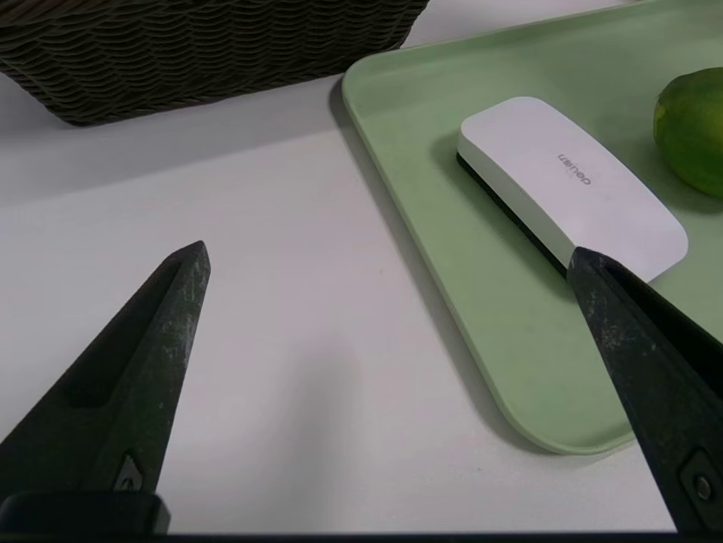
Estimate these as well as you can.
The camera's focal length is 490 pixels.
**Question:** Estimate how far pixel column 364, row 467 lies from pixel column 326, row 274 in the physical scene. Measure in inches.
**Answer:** 3.8 inches.

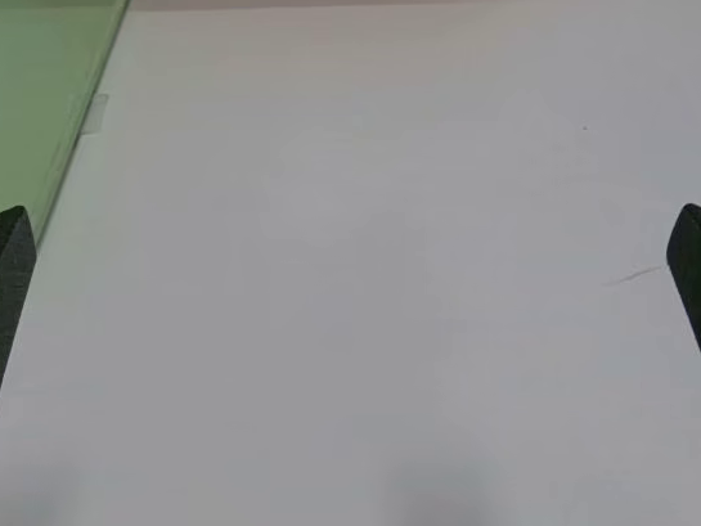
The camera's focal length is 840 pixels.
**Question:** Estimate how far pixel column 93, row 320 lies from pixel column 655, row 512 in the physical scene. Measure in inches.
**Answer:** 6.6 inches.

